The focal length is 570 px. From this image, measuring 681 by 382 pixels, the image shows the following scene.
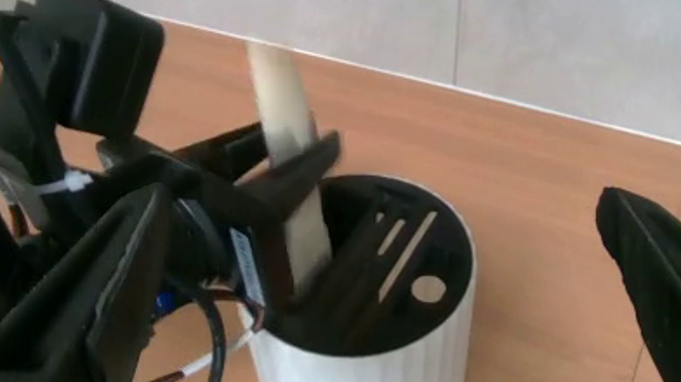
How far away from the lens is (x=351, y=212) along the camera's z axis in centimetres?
39.5

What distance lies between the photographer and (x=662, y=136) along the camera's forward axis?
682 mm

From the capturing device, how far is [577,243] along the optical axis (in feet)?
1.99

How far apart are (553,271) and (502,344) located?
0.360ft

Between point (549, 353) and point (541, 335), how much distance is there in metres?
0.02

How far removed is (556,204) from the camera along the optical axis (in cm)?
65.6

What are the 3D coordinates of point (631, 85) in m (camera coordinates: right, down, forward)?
(0.343, -0.124, 0.668)

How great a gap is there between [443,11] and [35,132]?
60.7cm

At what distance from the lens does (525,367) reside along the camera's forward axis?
1.646ft

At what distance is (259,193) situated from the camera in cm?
27.1

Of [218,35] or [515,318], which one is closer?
[515,318]

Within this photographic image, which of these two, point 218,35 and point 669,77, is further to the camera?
point 218,35

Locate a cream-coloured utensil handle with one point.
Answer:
(280, 105)

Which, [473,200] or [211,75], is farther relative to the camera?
[211,75]

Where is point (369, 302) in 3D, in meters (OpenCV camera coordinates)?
(0.017, 0.067, 0.337)

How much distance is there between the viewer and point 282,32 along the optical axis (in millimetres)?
910

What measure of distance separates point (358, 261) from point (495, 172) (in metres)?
0.40

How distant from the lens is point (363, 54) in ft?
2.80
